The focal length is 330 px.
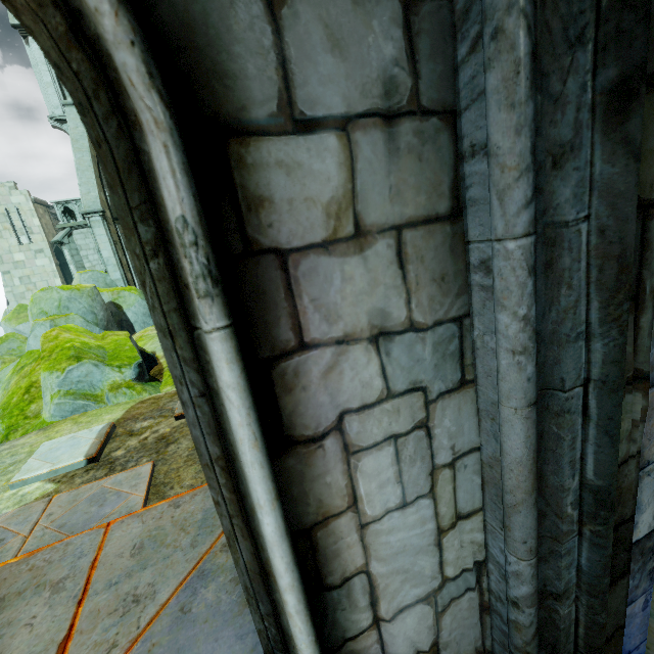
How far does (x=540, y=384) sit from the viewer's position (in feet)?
3.00

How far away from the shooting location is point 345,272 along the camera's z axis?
2.33 ft

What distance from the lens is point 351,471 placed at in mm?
817

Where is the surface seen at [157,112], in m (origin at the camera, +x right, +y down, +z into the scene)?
(-0.26, -0.33, 0.50)

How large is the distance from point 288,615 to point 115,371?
26.9 feet

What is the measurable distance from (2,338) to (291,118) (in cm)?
3219

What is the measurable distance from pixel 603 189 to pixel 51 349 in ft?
32.7

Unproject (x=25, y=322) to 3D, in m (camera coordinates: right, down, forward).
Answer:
(-32.52, -0.50, 35.22)

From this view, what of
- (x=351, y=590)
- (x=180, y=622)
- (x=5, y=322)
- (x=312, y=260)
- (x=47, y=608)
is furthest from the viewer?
(x=5, y=322)

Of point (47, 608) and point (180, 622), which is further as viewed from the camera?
point (47, 608)

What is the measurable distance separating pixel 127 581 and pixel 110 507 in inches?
52.1

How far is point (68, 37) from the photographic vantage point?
1.72 ft

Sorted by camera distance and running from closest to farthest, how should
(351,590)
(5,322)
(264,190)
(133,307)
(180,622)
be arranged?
1. (264,190)
2. (351,590)
3. (180,622)
4. (133,307)
5. (5,322)

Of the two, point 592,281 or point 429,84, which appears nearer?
point 429,84

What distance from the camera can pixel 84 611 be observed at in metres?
2.33

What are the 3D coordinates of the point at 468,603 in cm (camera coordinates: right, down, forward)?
(48, 93, 110)

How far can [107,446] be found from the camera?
4.96 m

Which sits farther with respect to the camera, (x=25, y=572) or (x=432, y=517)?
(x=25, y=572)

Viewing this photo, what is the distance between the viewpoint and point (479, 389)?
1020 mm

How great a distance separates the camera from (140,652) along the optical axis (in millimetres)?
2014

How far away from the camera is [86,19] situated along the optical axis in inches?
19.8

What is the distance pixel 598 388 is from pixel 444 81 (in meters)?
0.86

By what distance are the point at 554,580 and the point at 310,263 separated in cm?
133
